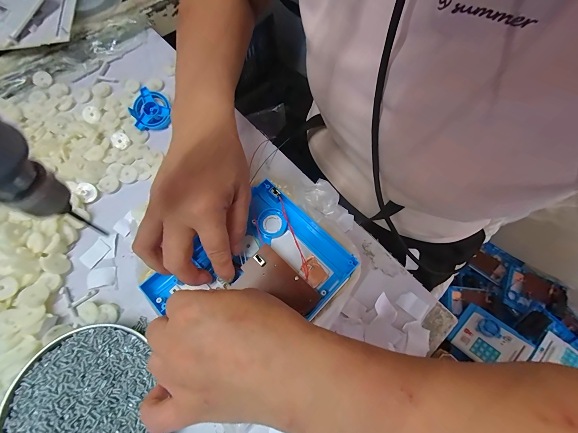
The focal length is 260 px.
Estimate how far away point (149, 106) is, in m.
0.341
